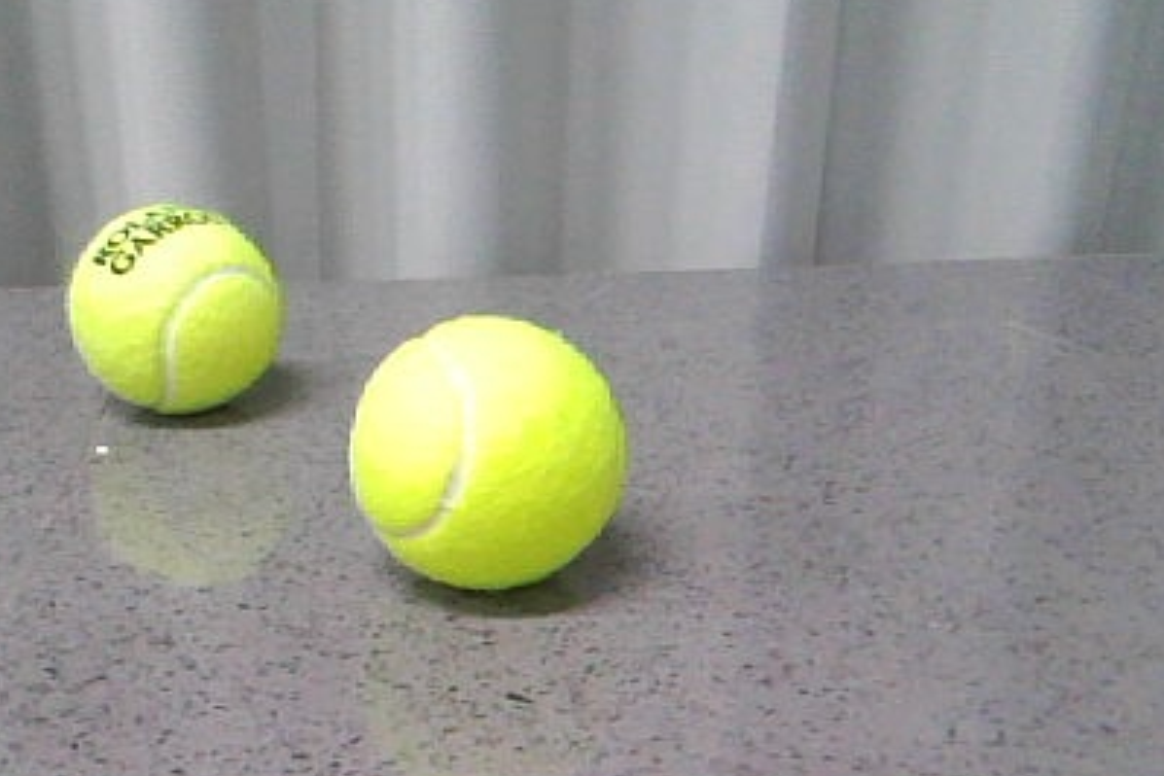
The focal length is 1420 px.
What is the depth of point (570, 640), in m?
0.319
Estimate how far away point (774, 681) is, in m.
0.301
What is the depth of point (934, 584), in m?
0.342
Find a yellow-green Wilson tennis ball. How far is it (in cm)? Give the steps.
Pixel: (491, 453)
Opposite edges: (351, 452), (625, 452)
Size in the image = 625 - 351 = 274 px
True size ≈ 6.1 cm
Distance = focal length × true size / size in the image = 1420 × 6.1 / 274 = 31.6 cm
